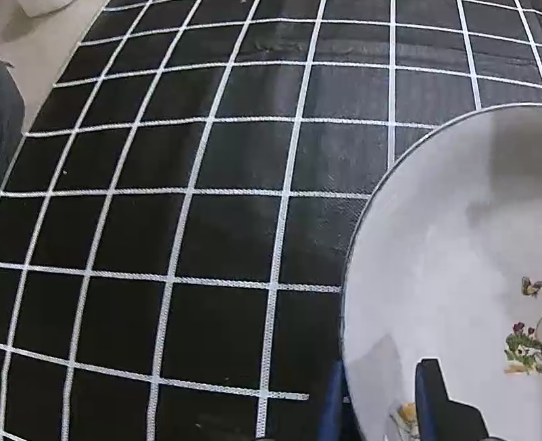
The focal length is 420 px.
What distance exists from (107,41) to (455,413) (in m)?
0.337

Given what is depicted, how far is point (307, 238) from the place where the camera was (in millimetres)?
189

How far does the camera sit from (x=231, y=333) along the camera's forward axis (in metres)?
0.175

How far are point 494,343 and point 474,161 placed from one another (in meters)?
0.070

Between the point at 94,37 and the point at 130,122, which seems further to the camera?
the point at 94,37

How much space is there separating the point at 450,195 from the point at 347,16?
0.180m

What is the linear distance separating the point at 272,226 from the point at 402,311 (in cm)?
8.2

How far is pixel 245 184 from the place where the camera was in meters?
0.207

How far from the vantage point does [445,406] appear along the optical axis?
0.083 meters

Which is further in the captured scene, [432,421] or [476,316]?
[476,316]

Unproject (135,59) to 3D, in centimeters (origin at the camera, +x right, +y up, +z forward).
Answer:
(-10.3, 11.6, 27.4)

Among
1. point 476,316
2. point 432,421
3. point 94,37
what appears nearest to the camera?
point 432,421

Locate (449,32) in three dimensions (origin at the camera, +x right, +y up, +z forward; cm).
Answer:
(11.3, 13.2, 24.3)

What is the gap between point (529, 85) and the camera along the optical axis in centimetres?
21.3

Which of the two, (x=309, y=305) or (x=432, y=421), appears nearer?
(x=432, y=421)

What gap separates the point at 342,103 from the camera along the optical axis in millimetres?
223

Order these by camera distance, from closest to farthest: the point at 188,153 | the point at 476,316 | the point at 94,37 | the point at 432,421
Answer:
the point at 432,421
the point at 476,316
the point at 188,153
the point at 94,37

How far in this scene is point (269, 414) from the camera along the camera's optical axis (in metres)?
0.156

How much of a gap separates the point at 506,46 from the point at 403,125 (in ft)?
0.369

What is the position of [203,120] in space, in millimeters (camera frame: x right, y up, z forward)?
(-40, 57, 233)

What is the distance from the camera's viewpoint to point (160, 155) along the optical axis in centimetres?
22.6

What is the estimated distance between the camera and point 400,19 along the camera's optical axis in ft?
0.834

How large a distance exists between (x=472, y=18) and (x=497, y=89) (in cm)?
7.7
